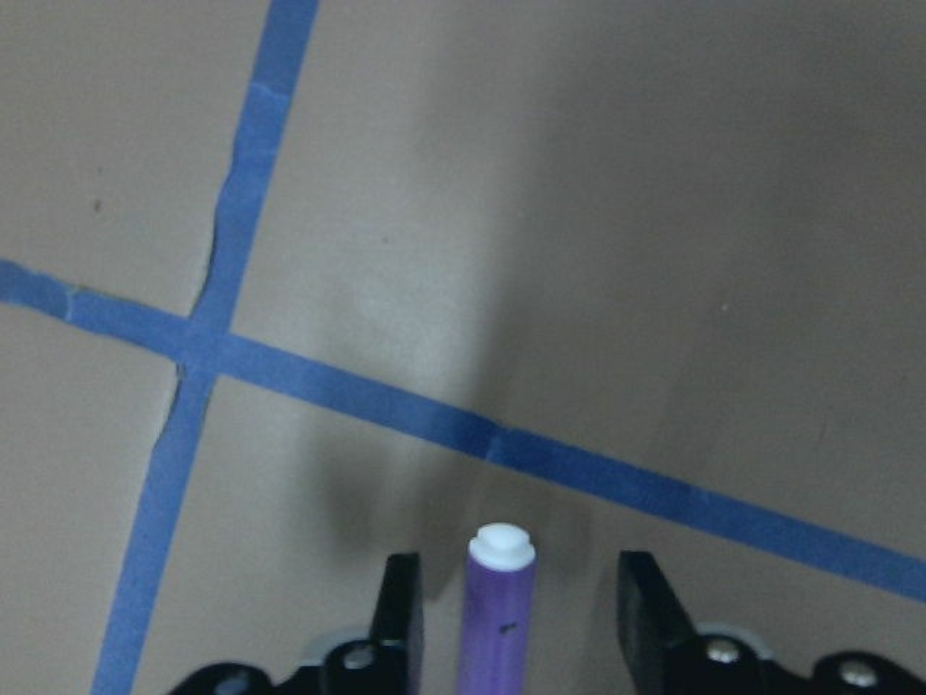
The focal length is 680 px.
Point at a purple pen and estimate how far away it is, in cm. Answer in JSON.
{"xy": [502, 558], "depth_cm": 16.3}
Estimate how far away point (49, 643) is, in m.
0.18
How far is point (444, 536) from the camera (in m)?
0.17
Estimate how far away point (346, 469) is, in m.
0.17
